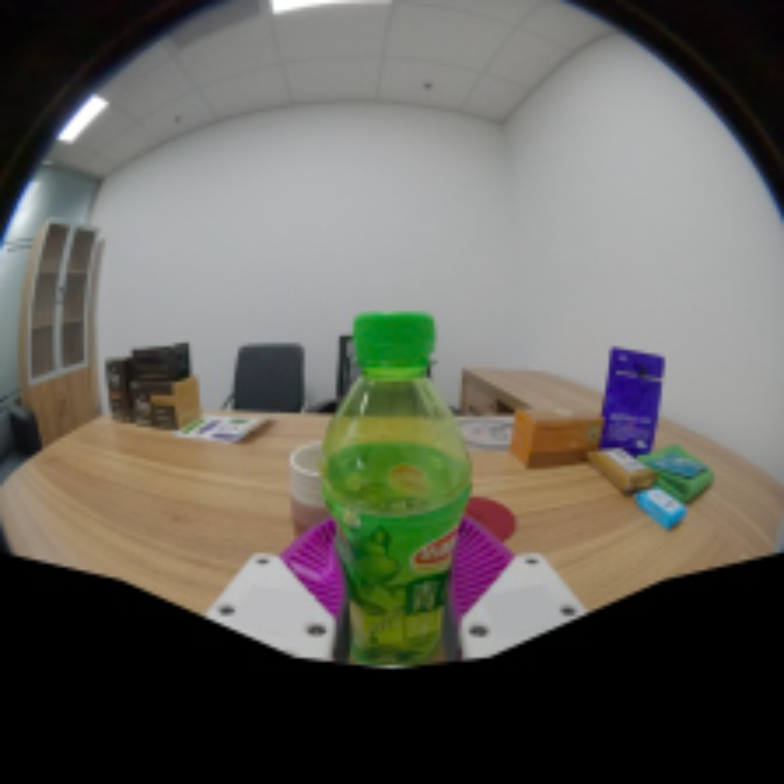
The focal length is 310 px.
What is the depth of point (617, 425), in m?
0.43
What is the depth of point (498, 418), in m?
0.68
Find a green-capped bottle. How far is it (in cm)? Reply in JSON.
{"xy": [397, 474], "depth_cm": 8.5}
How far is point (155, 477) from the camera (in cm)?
31.3
